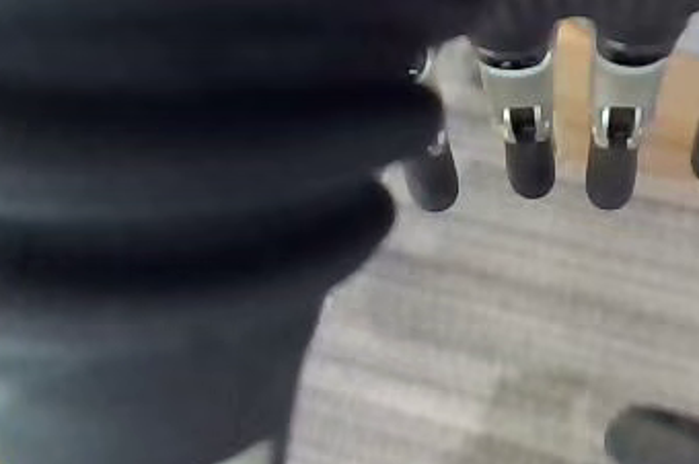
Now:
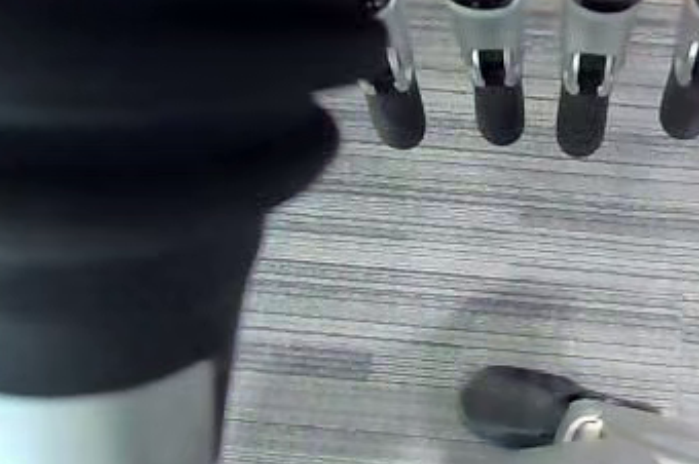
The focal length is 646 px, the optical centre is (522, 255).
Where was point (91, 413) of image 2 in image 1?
on the gripper
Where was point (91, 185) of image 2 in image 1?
on the gripper
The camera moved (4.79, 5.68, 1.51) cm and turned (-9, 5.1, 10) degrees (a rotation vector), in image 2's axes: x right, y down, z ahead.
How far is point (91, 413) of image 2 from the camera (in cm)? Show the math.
In image 1: it moves with the camera, so can't triangulate
Depth ≈ 5.8 cm
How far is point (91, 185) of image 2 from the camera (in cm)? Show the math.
In image 1: it moves with the camera, so can't triangulate
Depth ≈ 4.9 cm
